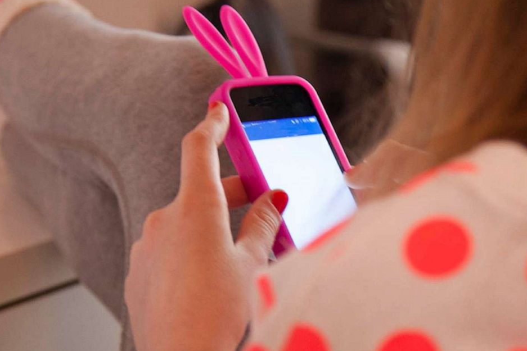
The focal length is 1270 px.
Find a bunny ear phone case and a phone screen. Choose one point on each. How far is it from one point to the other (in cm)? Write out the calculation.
Bunny ear phone case: at (276, 133), depth ≈ 80.4 cm
Phone screen: at (294, 158), depth ≈ 79.9 cm
Gap across the image ≈ 1.9 cm
Depth gap = 80.4 − 79.9 = 0.5 cm
Distance = √(gap across the image² + depth gap²) = √(1.9² + 0.5²) = 2.0 cm
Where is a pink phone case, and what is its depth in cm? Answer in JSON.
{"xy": [246, 77], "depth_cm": 81.2}
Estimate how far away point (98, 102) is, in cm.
89.2
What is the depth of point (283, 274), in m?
0.592
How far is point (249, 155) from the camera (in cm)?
78.1
